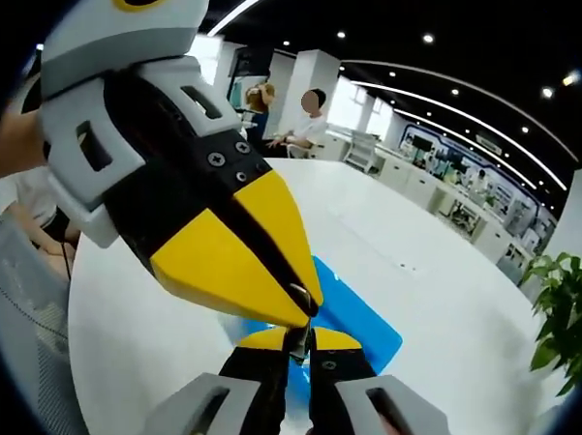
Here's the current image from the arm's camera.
Prompt: Farther one, point x=288, y=396 or point x=345, y=297?
Response: point x=345, y=297

Prompt: how far between point x=199, y=118 and point x=288, y=396
(in meters)
Response: 0.240

Prompt: Estimate the distance from the camera to point x=444, y=260. (in meters)
Response: 0.456

Prompt: Measure how far point x=185, y=74 and point x=345, y=297 are from each other. (in meters)
Response: 0.270

Prompt: distance camera point x=199, y=118
(in meters)
Response: 0.068

Prompt: What depth does the camera see point x=254, y=222 at (meters)?
Response: 0.064

